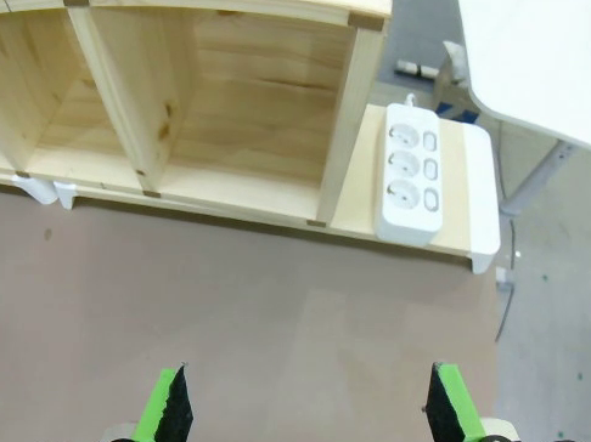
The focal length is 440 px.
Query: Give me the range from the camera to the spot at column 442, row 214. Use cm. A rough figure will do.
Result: Its depth is about 46cm.
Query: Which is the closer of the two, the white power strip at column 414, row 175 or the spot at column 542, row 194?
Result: the white power strip at column 414, row 175
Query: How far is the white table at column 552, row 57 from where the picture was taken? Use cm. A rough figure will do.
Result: The camera is 79cm from the white table at column 552, row 57.
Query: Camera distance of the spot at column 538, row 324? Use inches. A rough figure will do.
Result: I'd estimate 57in.
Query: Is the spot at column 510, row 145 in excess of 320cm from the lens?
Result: No
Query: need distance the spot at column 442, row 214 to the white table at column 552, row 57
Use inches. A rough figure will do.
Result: It comes to 24in.
